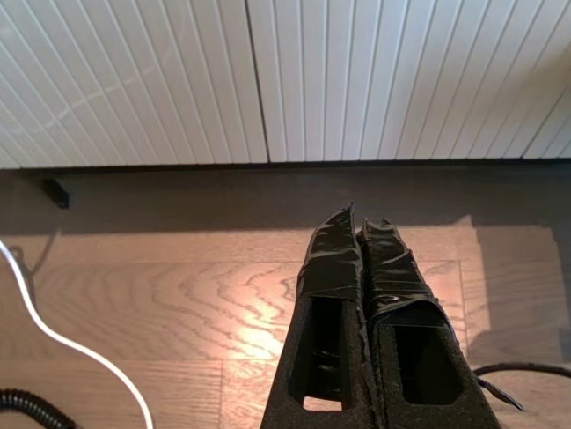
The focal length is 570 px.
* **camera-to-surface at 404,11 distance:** 47 cm.
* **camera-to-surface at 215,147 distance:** 66 cm.
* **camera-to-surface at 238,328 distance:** 74 cm.
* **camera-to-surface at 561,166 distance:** 82 cm.
